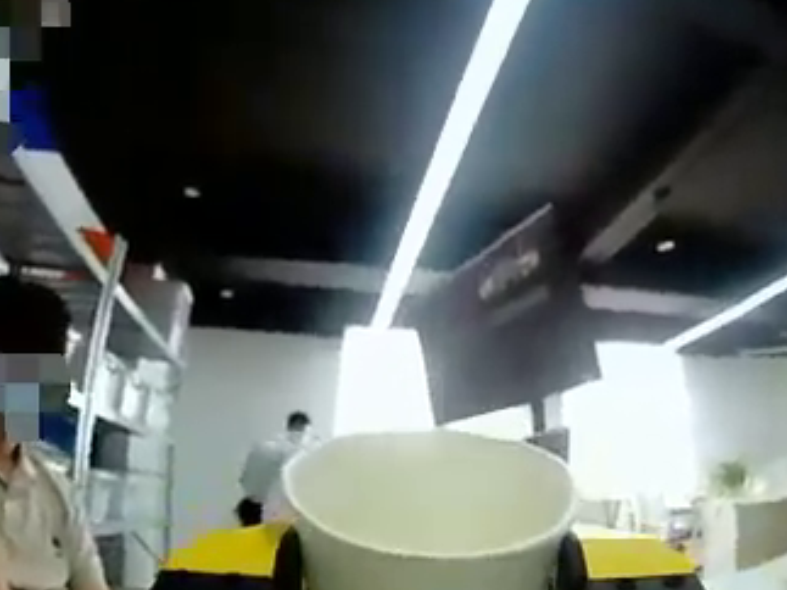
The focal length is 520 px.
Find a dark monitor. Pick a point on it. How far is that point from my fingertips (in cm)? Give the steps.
Where the fingertips would meet: at (462, 510), depth: about 12.8 cm
Dark monitor: at (503, 327), depth: about 115.4 cm
Forward = object depth - fingertip depth = 115.4 - 12.8 = 102.6 cm
Right of the fingertips: about 17.7 cm
Down from the fingertips: about 0.9 cm
Distance = sqrt(forward^2 + right^2 + down^2) = sqrt(102.6^2 + 17.7^2 + 0.9^2) = 104.1 cm
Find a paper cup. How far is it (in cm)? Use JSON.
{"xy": [432, 532], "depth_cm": 13.5}
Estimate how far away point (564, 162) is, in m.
3.390
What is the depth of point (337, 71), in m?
2.618
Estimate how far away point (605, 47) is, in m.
2.456
